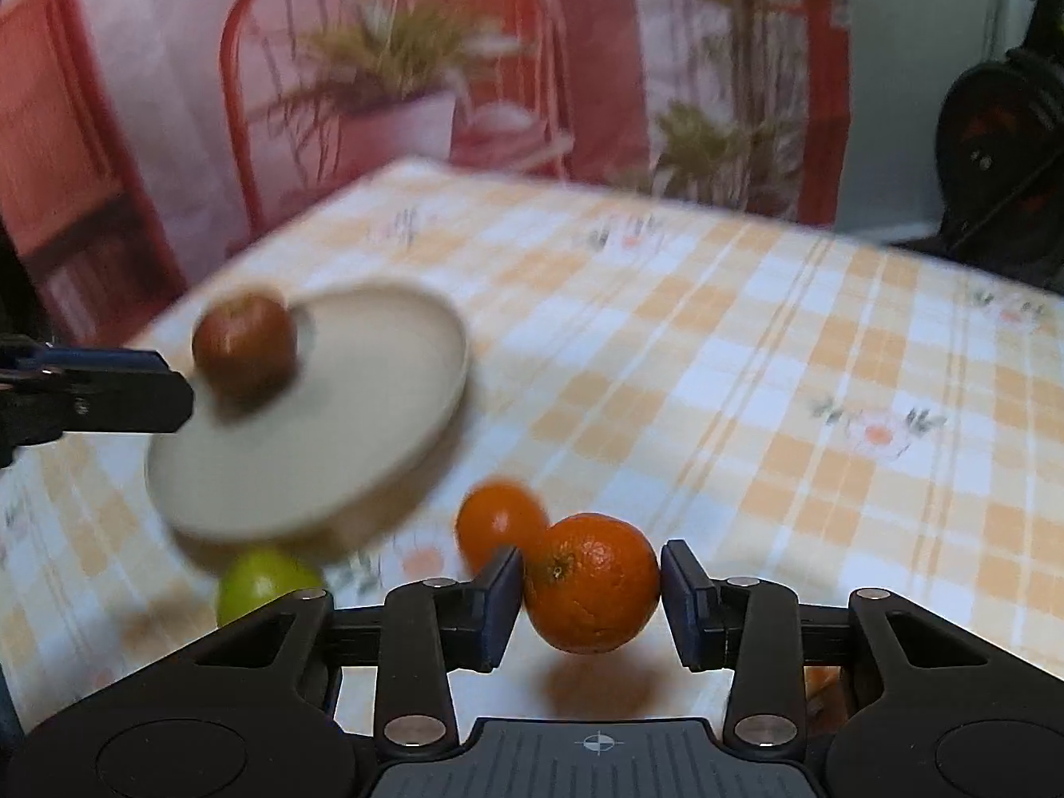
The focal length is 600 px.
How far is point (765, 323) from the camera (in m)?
0.327
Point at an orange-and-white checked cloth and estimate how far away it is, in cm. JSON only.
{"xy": [834, 414], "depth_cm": 27.0}
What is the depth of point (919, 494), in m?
0.230
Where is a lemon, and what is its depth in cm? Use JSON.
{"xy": [261, 573], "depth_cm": 18.6}
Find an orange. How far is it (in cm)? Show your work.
Location: (594, 569)
Endpoints: (591, 514), (591, 653)
Span in the image = 653 − 514 = 139 px
Real span ≈ 3.4 cm
Distance from the camera = focal length × real span / span in the image = 600 × 3.4 / 139 = 14.7 cm
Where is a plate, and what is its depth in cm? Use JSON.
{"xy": [377, 389], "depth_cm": 31.3}
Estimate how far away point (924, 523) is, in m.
0.218
